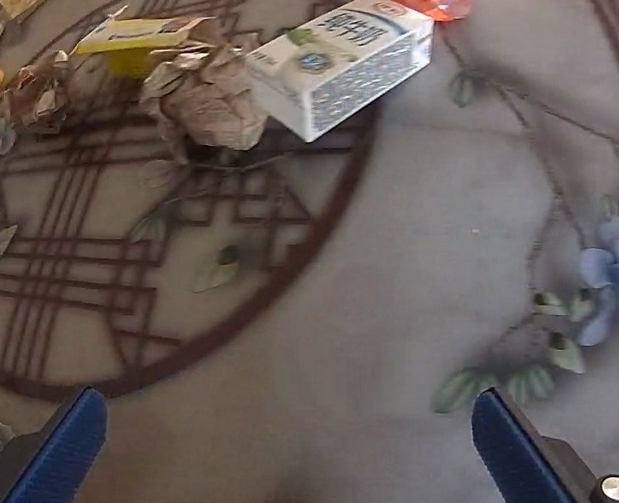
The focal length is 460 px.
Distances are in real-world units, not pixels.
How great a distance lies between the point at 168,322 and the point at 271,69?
15.2 centimetres

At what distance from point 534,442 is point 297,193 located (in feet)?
0.672

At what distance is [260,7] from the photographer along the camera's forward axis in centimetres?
35.2

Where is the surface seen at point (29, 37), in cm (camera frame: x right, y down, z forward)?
(-36.0, -28.3, 46.3)

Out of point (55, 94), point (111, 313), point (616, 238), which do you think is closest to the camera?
point (616, 238)

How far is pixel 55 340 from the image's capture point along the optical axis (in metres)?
0.262

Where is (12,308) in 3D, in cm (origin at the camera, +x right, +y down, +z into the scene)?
(-21.8, 4.1, 28.2)

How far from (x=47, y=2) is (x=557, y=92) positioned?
2.084ft

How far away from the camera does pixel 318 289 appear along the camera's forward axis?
0.238 metres

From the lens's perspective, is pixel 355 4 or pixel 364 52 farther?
pixel 355 4

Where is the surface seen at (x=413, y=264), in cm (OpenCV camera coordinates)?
(5.4, 0.7, 23.2)

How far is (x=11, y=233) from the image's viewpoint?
31.4 centimetres

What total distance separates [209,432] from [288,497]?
0.053 m

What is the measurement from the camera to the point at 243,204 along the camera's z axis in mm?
270

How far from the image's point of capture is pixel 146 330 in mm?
250

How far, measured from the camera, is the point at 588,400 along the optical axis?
0.600 feet

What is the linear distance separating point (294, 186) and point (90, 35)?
0.733 ft

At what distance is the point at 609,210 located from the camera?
218 millimetres

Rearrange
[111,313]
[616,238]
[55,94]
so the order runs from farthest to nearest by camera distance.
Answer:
[55,94] > [111,313] > [616,238]

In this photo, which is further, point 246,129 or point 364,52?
point 246,129

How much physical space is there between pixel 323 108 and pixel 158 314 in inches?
5.85

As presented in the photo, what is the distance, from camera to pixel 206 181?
0.284 meters

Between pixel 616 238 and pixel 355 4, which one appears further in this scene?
pixel 355 4
